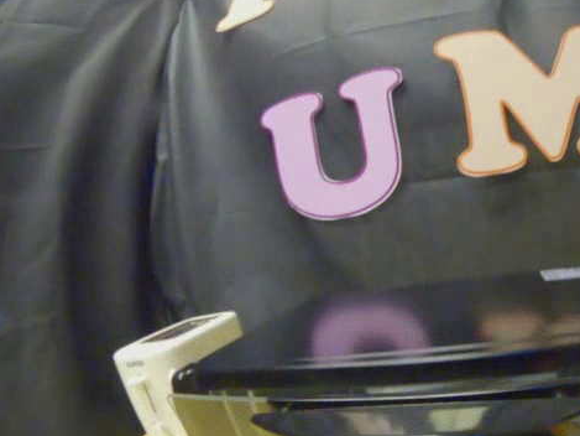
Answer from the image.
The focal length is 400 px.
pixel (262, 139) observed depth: 86cm
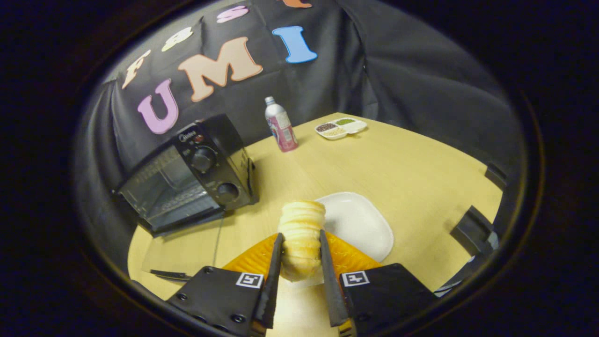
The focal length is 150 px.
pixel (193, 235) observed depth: 24cm
